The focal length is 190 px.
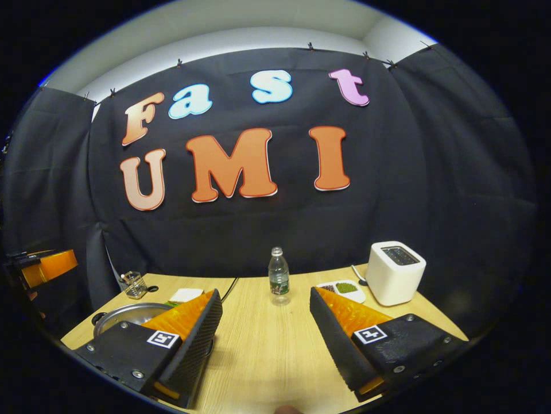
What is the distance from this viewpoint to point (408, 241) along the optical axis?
0.747 meters

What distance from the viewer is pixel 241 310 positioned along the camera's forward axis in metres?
0.468

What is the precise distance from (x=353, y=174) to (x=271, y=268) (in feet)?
1.704

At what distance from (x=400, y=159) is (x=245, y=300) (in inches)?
36.16

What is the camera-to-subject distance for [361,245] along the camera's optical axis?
740 millimetres

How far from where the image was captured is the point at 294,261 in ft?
2.446

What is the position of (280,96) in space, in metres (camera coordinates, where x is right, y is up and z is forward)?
(0.032, 0.517, 0.629)

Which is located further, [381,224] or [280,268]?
[381,224]

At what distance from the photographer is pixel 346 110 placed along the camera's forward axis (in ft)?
2.125

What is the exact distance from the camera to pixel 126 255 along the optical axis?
2.184 feet

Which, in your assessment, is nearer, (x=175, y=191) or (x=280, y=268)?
(x=280, y=268)

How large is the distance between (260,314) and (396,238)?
0.719 metres

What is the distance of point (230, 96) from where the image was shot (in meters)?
0.627

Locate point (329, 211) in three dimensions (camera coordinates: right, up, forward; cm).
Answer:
(21.6, -1.9, 71.4)

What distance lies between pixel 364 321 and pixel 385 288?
42.1 cm

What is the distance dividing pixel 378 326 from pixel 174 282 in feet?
2.476

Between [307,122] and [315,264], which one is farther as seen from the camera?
[315,264]

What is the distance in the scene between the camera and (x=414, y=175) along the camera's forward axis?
2.274ft

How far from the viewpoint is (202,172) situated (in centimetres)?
66.8

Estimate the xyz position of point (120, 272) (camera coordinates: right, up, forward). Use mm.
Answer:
(-764, -366, 607)

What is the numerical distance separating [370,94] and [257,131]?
617mm
